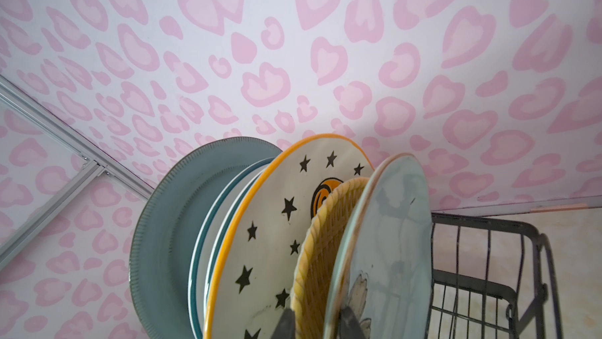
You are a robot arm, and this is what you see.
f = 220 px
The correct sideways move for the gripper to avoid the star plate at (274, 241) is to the right.
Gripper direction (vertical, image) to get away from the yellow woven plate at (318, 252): down.
